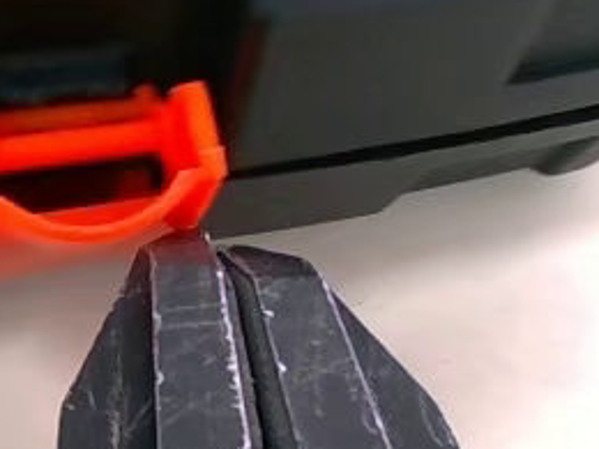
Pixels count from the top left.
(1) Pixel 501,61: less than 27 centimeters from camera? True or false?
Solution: True.
